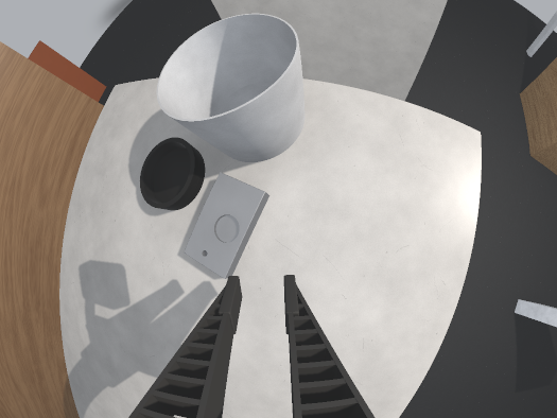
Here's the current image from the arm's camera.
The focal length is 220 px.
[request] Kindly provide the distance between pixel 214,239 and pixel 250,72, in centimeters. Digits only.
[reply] 16
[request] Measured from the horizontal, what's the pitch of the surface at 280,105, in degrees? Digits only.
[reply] 87
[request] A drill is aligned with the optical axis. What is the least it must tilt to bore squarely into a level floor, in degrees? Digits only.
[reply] 15
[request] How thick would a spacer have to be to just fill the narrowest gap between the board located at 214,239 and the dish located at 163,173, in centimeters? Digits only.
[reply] 2
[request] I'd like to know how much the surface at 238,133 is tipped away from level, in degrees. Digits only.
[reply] 87
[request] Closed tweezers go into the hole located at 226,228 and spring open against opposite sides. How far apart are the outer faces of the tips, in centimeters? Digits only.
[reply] 2
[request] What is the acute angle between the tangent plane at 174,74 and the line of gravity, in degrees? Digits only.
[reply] 3
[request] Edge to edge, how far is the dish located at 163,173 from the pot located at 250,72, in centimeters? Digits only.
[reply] 2
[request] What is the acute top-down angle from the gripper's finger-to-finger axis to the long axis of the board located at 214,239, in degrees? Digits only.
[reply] 62
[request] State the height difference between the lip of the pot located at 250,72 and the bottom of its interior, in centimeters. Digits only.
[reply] 8
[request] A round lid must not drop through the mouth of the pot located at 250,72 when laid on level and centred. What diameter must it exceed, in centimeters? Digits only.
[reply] 10
